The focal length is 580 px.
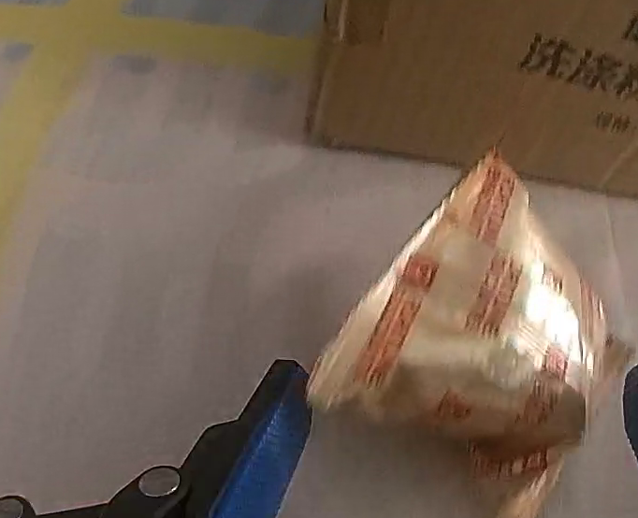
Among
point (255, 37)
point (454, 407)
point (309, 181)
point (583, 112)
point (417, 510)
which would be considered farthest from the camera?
point (255, 37)

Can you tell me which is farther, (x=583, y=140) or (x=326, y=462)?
(x=583, y=140)

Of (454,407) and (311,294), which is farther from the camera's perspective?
(311,294)

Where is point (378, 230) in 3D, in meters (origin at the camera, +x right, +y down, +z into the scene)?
(0.017, -0.008, 0.166)

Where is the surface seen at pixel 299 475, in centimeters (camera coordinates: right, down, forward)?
(-0.6, 5.1, 12.9)

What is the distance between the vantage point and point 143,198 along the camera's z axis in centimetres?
16.2

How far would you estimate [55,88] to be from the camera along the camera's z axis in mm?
179

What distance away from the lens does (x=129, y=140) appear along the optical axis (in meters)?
0.172

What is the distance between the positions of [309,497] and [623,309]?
0.112 m

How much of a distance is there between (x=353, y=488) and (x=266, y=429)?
0.042 m

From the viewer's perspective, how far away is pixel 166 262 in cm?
15.3

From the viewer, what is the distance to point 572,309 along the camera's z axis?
114 millimetres

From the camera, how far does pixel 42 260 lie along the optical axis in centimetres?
14.8

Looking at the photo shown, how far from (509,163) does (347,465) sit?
105 mm

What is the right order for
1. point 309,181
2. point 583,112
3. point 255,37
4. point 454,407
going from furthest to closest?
point 255,37 → point 309,181 → point 583,112 → point 454,407

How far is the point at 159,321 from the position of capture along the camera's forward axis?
0.474ft

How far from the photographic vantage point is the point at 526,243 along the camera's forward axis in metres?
0.114

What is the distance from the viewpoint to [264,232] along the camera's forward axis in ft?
0.529

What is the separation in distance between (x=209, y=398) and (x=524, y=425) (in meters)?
0.073

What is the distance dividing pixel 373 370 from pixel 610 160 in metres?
0.116

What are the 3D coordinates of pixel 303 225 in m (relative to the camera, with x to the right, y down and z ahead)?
(-0.004, -0.009, 0.164)

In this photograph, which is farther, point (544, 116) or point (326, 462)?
point (544, 116)

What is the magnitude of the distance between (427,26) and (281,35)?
0.089m
